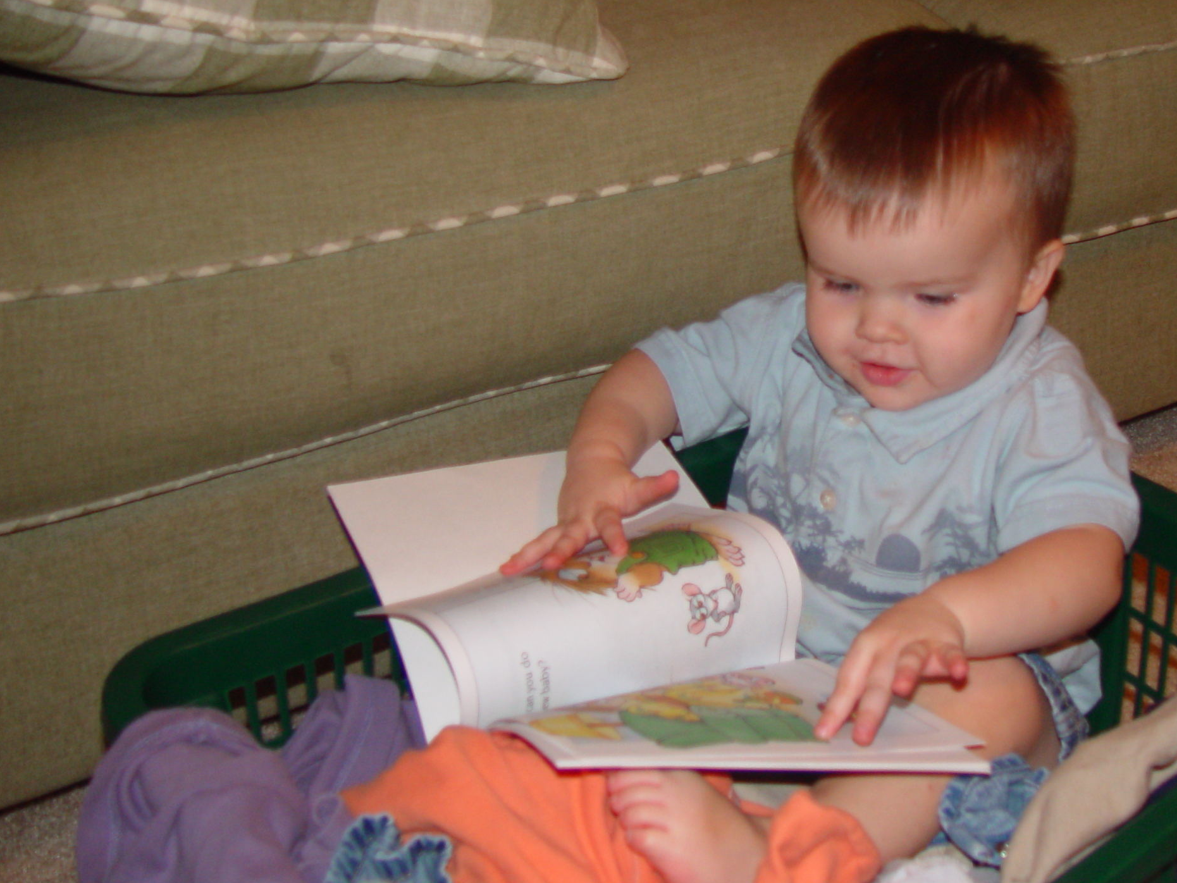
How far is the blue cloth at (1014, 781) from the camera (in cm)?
68.6
